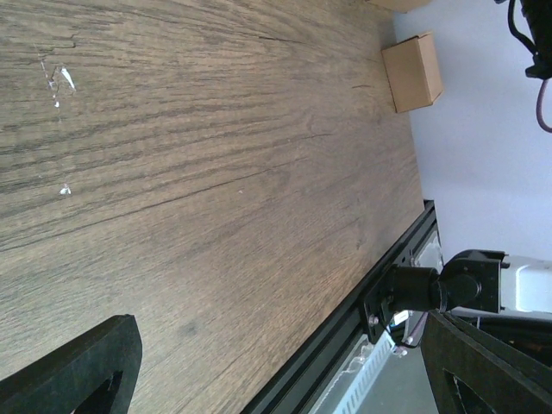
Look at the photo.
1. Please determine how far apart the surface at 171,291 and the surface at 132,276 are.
3 cm
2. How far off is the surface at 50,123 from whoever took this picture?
18 cm
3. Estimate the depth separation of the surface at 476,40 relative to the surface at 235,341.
34 cm
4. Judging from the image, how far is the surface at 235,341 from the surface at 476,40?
67 cm
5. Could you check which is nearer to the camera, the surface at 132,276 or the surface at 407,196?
the surface at 132,276
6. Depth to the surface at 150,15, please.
23 cm
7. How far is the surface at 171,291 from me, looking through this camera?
23 cm
